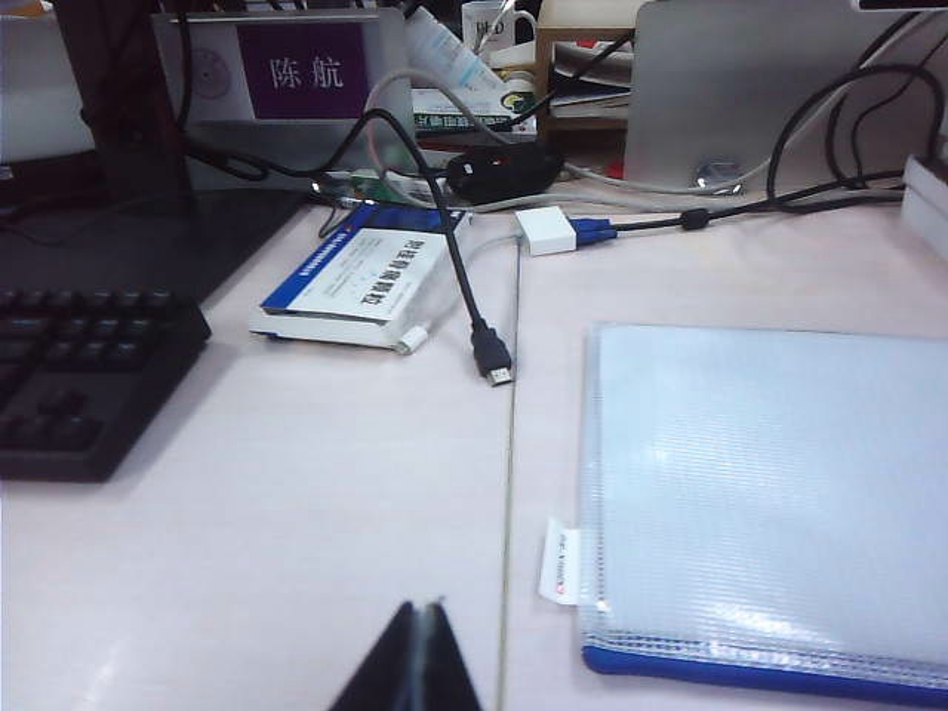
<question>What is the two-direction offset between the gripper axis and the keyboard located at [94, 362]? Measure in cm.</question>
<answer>left: 20.8 cm and down: 10.2 cm</answer>
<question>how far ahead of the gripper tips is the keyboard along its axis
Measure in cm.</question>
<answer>25.6 cm</answer>
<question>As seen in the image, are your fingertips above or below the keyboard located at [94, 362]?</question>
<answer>below</answer>
